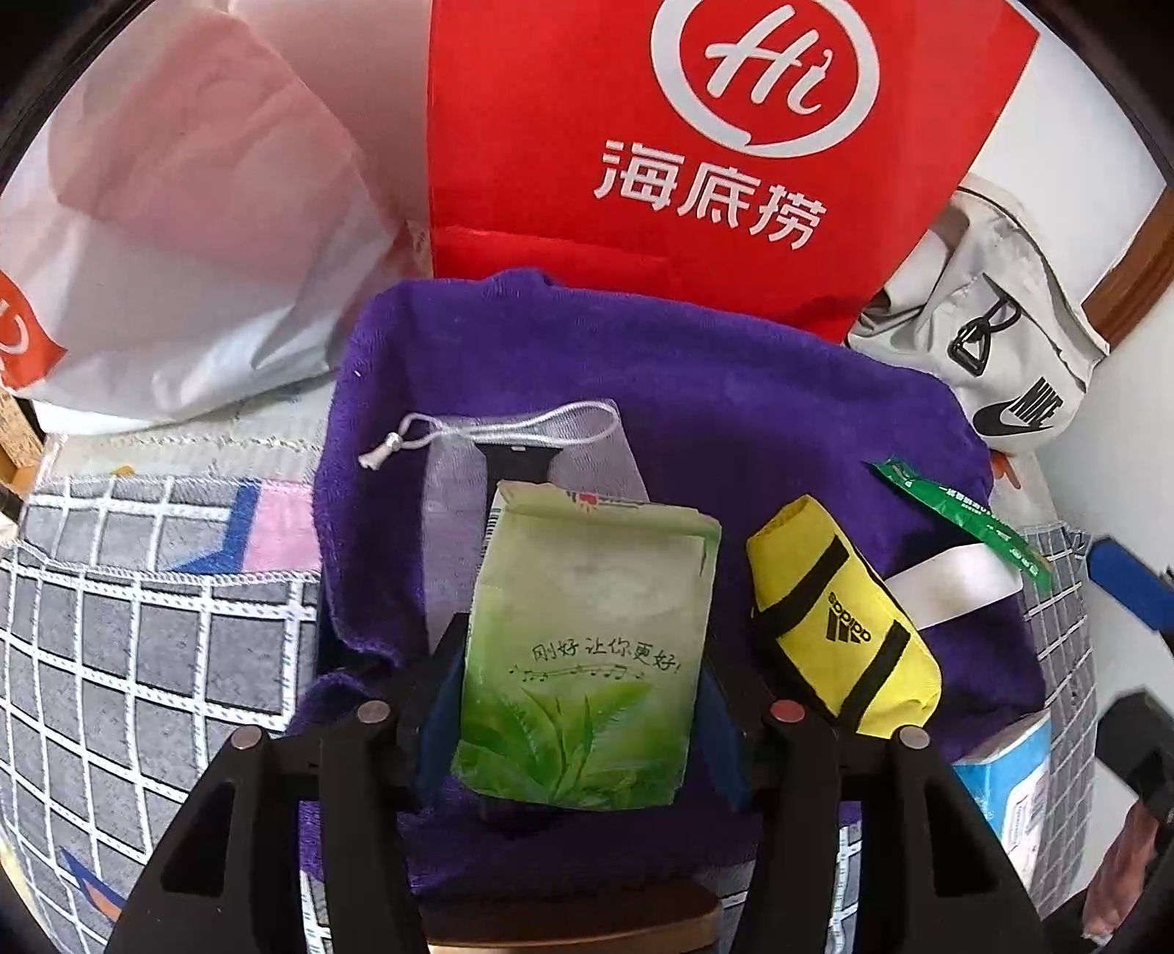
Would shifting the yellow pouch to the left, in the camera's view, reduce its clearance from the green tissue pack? yes
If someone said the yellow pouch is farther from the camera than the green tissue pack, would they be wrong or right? right
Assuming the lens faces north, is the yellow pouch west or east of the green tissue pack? east
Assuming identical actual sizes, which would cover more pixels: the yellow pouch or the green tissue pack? the green tissue pack
